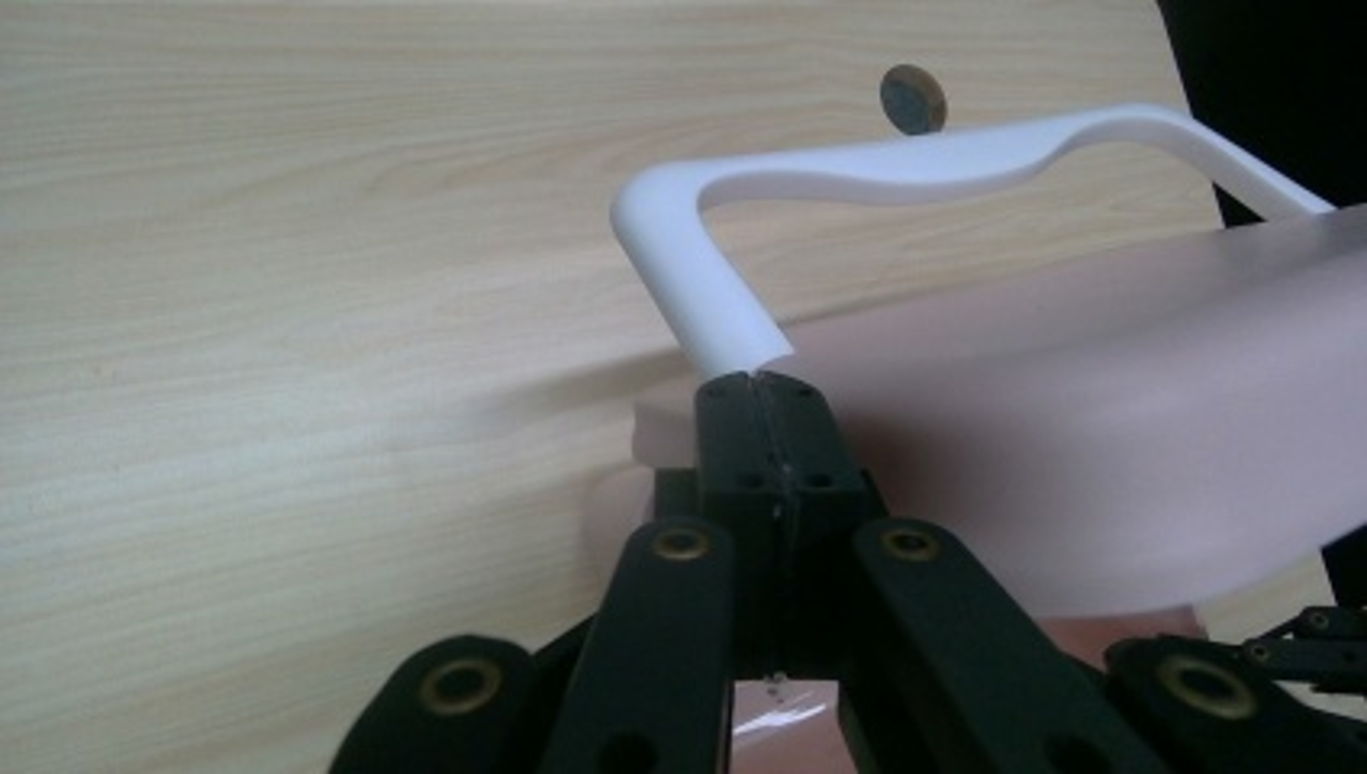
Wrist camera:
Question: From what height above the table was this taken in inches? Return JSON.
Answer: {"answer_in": 13.3}

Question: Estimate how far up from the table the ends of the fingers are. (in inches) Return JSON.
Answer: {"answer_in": 9.2}

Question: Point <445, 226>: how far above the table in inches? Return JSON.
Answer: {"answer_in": 0.0}

